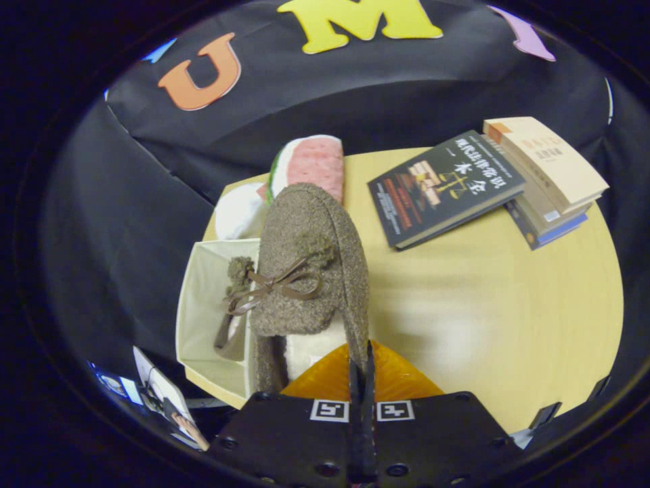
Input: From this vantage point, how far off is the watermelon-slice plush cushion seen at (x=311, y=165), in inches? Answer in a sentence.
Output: The watermelon-slice plush cushion seen at (x=311, y=165) sits 16.3 inches from the camera.
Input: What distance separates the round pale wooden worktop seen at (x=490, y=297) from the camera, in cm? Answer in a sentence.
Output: Seen from the camera, the round pale wooden worktop seen at (x=490, y=297) lies at a depth of 27.7 centimeters.
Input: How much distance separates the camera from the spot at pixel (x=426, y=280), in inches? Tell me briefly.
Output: The depth of the spot at pixel (x=426, y=280) is 13.4 inches.
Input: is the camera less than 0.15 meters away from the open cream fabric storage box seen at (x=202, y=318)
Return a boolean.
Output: false
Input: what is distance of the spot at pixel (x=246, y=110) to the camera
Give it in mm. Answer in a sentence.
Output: In this image, the depth of the spot at pixel (x=246, y=110) is roughly 515 millimeters.
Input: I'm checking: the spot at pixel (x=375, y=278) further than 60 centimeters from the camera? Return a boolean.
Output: false
